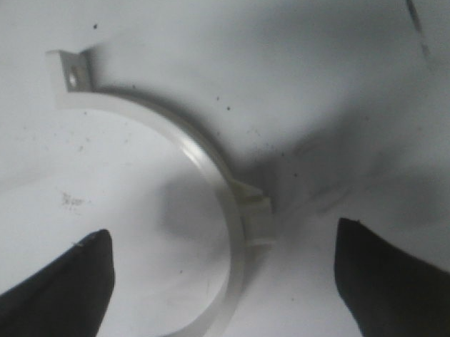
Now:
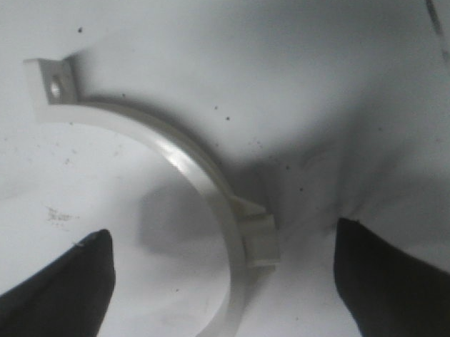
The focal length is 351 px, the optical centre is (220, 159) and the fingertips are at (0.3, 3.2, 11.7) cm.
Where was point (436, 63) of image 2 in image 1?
[417, 57]
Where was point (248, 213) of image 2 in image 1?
[246, 195]
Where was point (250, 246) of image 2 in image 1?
[249, 225]
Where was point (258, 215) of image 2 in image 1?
[256, 197]
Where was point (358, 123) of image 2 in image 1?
[351, 116]
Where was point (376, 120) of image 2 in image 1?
[367, 112]
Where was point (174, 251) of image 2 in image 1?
[180, 234]
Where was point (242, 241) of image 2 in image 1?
[241, 222]
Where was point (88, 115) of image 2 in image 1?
[103, 103]
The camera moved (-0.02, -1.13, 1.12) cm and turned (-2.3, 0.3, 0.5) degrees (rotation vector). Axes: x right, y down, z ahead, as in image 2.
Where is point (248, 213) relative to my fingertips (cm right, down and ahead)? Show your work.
Match in image 1: (246, 195)
Lens distortion: small
With the camera's turn undone = (246, 195) rotated by (2.3, -0.3, -0.5) degrees = (244, 181)
Disparity in y = 181 − 213 = -32 px
Pixels from centre = 181 − 159 = 22 px
Depth = (focal length × move down − pixels from centre × move ahead) ÷ disparity = (351 × (-1.13) − 22 × 1.12) ÷ (-32) = (-396.63 − 24.64) ÷ (-32) = -421.27 ÷ (-32) = 13.2 cm
Right of the camera = (x − centre x) × depth ÷ focal length = (248 − 220) × 13.2 ÷ 351 = 1.1 cm
Down from the camera = (y − centre y) × depth ÷ focal length = (213 − 159) × 13.2 ÷ 351 = 2.0 cm
From the fingertips = (right, down, depth) − fingertips = (1.1, 2.0, 13.2) − (0.3, 3.2, 11.7) = (0.8, -1.2, 1.5) cm
Would the fingertips close on that exact spot? no
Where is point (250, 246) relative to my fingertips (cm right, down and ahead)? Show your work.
Match in image 1: (249, 225)
Lens distortion: small
With the camera's turn undone = (249, 225) rotated by (2.3, -0.3, -0.5) degrees = (247, 210)
Disparity in y = 210 − 246 = -36 px
Pixels from centre = 210 − 159 = 51 px
Depth = (focal length × move down − pixels from centre × move ahead) ÷ disparity = (351 × (-1.13) − 51 × 1.12) ÷ (-36) = (-396.63 − 57.12) ÷ (-36) = -453.75 ÷ (-36) = 12.6 cm
Right of the camera = (x − centre x) × depth ÷ focal length = (250 − 220) × 12.6 ÷ 351 = 1.1 cm
Down from the camera = (y − centre y) × depth ÷ focal length = (246 − 159) × 12.6 ÷ 351 = 3.1 cm
From the fingertips = (right, down, depth) − fingertips = (1.1, 3.1, 12.6) − (0.3, 3.2, 11.7) = (0.8, -0.1, 0.9) cm
Would the fingertips close on that exact spot? maybe
